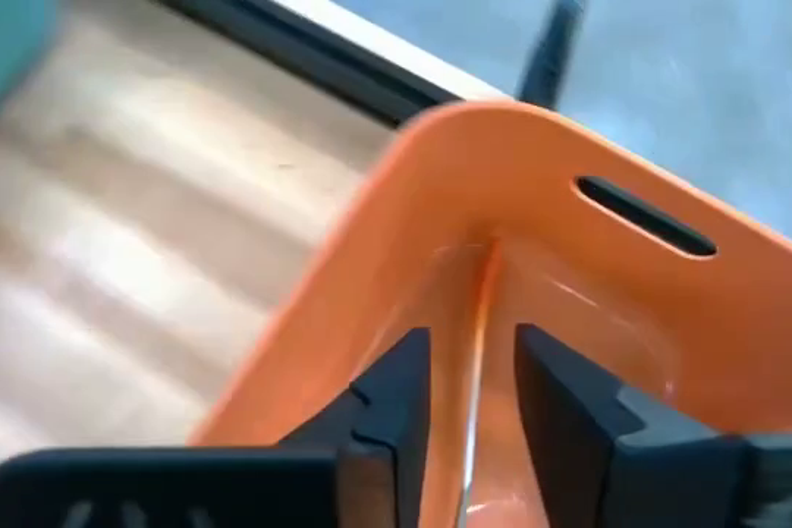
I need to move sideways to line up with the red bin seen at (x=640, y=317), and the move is 77 millimetres to the right.
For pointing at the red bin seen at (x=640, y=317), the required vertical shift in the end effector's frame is down.
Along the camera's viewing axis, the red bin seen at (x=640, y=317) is 196 millimetres out.
